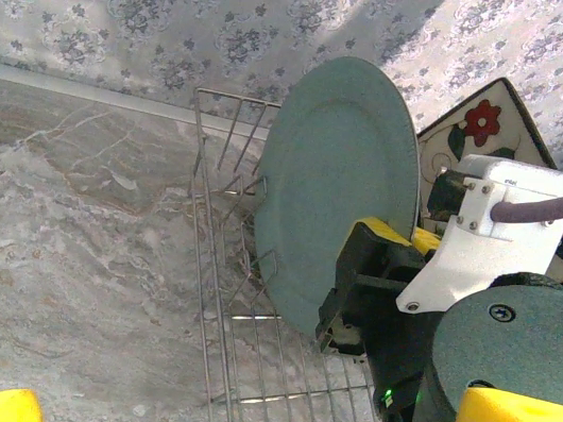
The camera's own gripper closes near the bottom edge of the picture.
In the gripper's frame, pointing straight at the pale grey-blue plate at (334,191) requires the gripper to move down.
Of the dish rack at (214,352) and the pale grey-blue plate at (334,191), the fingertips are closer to the pale grey-blue plate.
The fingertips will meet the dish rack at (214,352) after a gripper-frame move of 3.4 cm to the left, 19.7 cm down and 26.8 cm forward.
